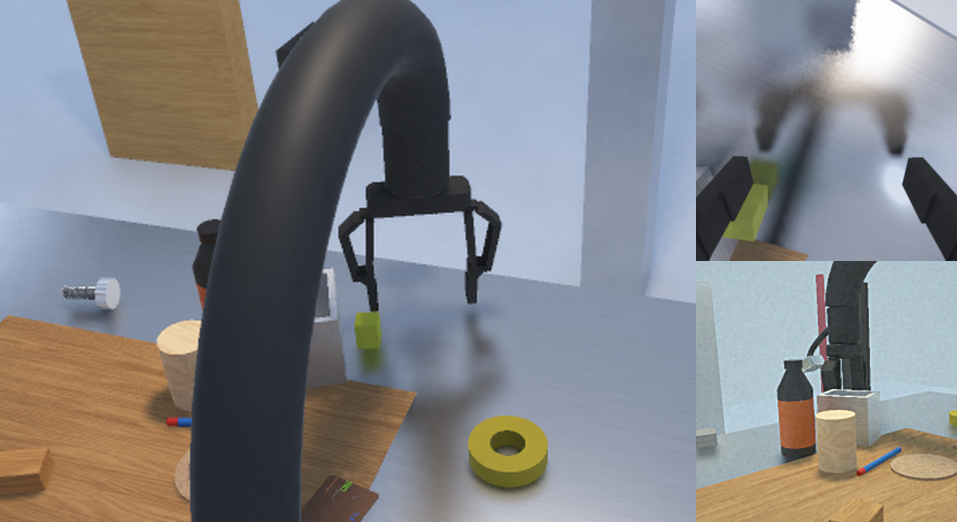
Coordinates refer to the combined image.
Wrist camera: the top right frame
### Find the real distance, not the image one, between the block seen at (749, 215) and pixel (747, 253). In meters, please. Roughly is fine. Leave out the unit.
0.11

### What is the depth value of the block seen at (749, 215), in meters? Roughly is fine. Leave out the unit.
0.13

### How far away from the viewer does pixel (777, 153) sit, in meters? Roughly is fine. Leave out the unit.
0.13

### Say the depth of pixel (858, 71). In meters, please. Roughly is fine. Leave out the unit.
0.10

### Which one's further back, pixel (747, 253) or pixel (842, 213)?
pixel (747, 253)

